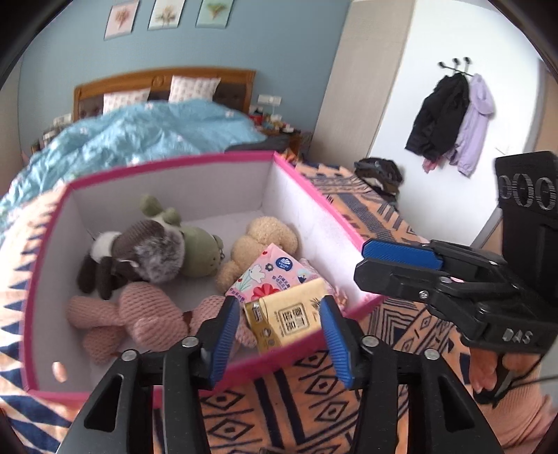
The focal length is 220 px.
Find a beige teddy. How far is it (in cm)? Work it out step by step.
Position in the image: (262, 241)
Opposite edges: (221, 266), (289, 228)
Size in the image = √((289 - 221)² + (266 - 228)²) = 78 px
Physical size ≈ 9.2 cm
Distance = focal length · physical size / size in the image = 220 · 9.2 / 78 = 25.9 cm
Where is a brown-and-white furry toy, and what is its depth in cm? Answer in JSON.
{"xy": [140, 255], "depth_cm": 13.6}
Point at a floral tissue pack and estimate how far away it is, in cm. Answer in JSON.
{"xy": [276, 276], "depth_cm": 20.1}
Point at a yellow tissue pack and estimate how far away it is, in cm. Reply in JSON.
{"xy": [289, 314], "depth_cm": 15.4}
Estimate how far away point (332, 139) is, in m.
1.941
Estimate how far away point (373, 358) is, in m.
0.066
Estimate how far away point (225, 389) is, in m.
0.158
